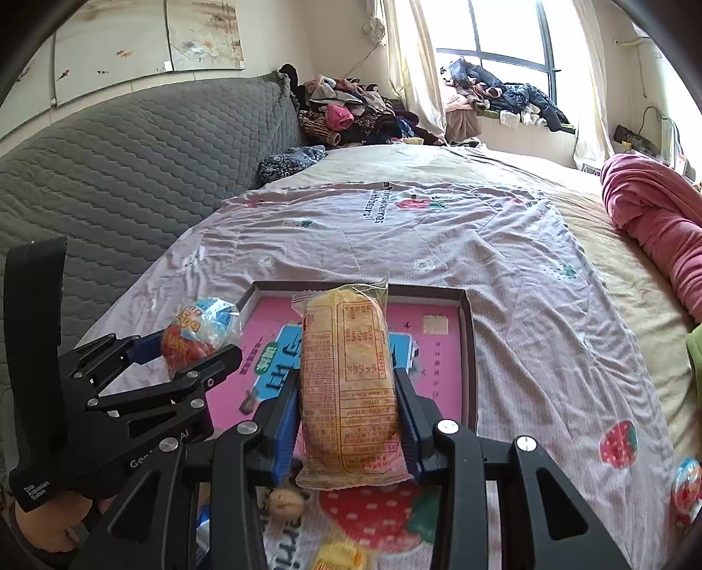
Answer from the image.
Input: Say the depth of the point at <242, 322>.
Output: Roughly 36.4 centimeters from the viewpoint.
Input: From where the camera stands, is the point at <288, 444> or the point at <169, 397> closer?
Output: That would be the point at <288, 444>.
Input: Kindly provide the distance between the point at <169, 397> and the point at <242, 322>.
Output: Approximately 26.2 centimeters.
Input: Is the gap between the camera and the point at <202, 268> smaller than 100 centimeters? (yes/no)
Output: Yes.
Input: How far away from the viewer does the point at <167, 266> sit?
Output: About 53.4 centimeters from the camera.
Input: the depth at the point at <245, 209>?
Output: It's 70.8 centimeters away.
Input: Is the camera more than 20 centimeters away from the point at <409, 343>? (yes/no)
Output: Yes.
